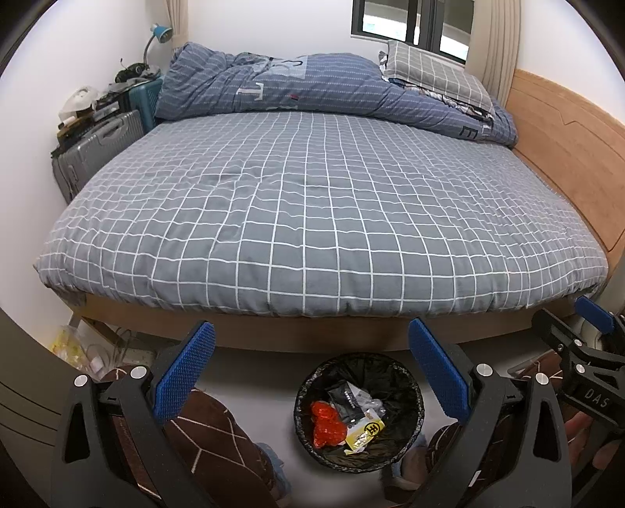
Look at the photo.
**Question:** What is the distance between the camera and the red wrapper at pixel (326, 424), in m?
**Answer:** 0.427

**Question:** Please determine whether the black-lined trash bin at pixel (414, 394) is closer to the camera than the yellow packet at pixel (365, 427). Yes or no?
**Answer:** Yes.

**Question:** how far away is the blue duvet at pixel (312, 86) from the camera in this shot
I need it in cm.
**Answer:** 85.3

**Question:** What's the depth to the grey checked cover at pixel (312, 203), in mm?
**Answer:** 438

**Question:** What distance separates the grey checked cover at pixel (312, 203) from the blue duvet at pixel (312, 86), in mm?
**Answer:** 760

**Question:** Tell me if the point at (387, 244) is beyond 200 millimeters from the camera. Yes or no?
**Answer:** Yes.

